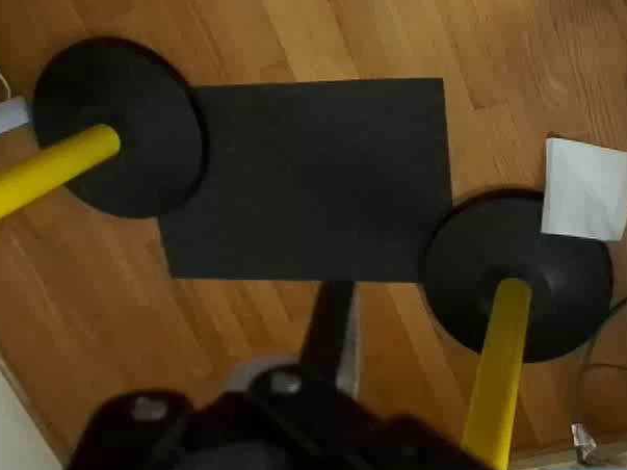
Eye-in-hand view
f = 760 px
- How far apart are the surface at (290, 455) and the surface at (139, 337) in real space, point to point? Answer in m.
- Around 1.610 m, point to point.
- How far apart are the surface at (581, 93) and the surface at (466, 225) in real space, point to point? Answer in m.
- Around 0.292 m, point to point.
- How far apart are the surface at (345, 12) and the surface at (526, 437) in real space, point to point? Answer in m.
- Around 0.874 m, point to point.
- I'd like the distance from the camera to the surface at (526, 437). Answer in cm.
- It's 146.8 cm away.
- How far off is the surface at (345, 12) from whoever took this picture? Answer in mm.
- Close to 1236 mm.
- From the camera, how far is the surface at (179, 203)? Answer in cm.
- Approximately 147.0 cm.
